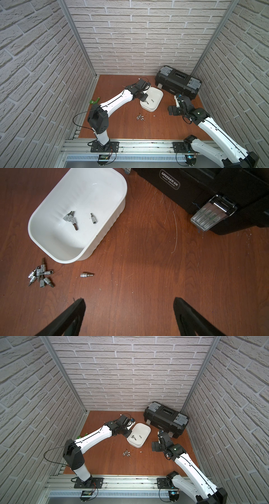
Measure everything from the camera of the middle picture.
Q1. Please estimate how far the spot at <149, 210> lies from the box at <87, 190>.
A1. 20.5 centimeters.

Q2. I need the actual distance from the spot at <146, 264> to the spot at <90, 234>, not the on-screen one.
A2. 17.8 centimeters.

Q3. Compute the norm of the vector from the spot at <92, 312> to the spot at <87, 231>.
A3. 20.5 centimeters.

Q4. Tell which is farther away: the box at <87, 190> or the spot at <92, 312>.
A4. The box at <87, 190>.

